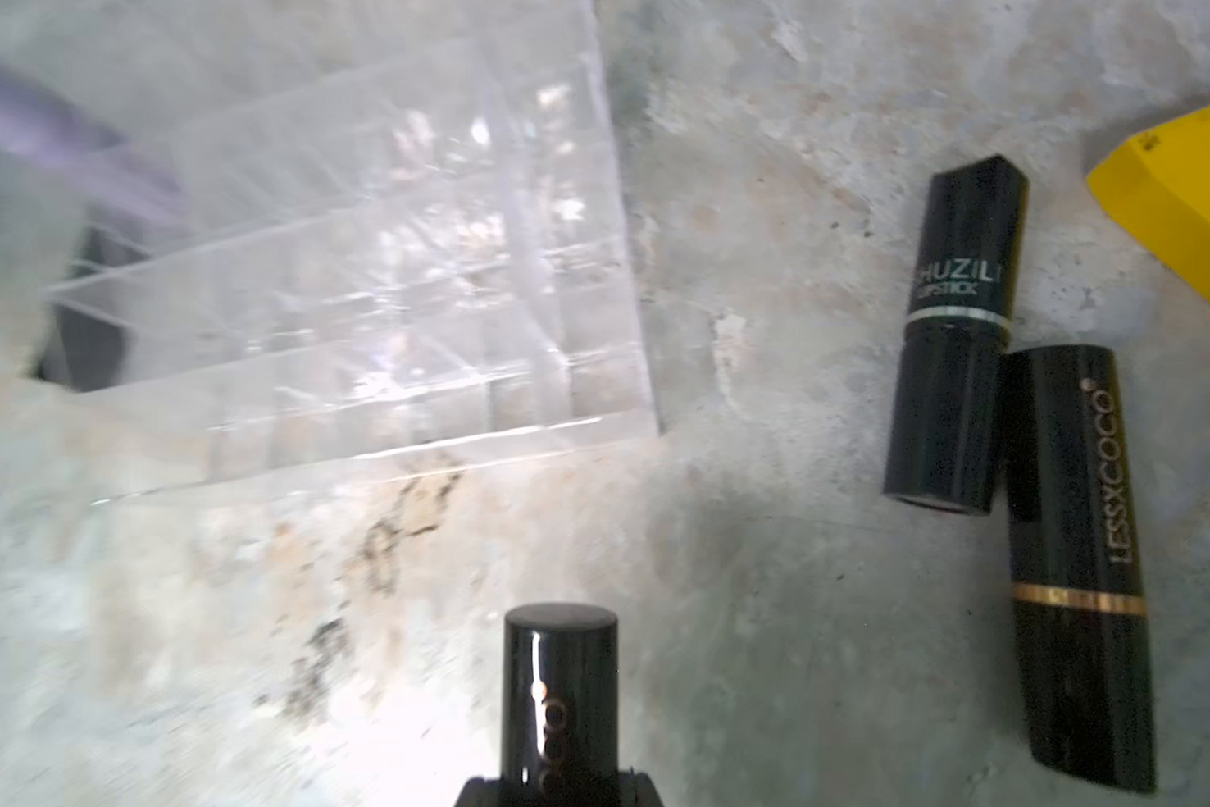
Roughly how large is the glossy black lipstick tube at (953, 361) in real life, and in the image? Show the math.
True size ≈ 6.6 cm
Opposite edges: (936, 508), (977, 162)
Size in the image = √((977 − 936)² + (508 − 162)²) = 348 px
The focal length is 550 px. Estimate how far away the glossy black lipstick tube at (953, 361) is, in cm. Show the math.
Distance = focal length × true size / size in the image = 550 × 6.6 / 348 = 10.4 cm
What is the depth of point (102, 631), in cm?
17.0
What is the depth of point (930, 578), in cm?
12.0
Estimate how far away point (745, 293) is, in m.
0.13
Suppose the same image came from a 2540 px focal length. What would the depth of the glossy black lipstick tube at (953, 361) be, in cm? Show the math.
Distance = focal length × true size / size in the image = 2540 × 6.6 / 348 = 48.2 cm
